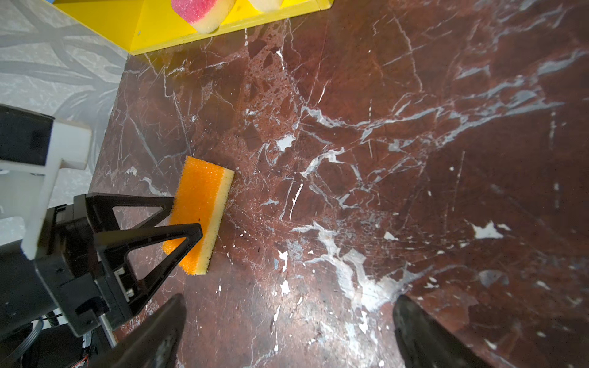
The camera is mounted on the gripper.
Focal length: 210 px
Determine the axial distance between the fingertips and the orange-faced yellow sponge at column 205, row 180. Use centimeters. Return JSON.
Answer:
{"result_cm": 15.2}
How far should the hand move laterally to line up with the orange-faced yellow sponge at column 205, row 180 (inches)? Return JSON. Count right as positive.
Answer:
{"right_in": -3.5}
